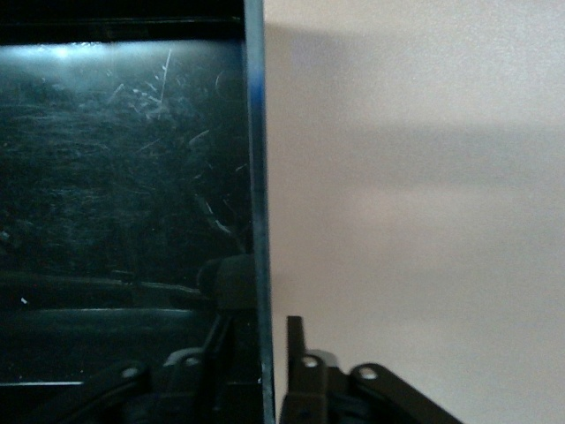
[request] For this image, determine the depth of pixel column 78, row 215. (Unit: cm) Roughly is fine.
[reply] From where the picture was taken, pixel column 78, row 215 is about 19cm away.
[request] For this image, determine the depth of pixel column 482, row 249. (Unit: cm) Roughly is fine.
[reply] From where the picture was taken, pixel column 482, row 249 is about 21cm away.
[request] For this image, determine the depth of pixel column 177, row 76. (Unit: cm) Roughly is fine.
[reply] From where the picture was taken, pixel column 177, row 76 is about 17cm away.
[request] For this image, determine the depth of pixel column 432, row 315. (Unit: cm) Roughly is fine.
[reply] From where the picture was taken, pixel column 432, row 315 is about 22cm away.
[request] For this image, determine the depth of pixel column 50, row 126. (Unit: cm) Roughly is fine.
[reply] From where the picture was taken, pixel column 50, row 126 is about 17cm away.
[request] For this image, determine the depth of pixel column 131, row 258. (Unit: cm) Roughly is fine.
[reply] From where the picture was taken, pixel column 131, row 258 is about 20cm away.
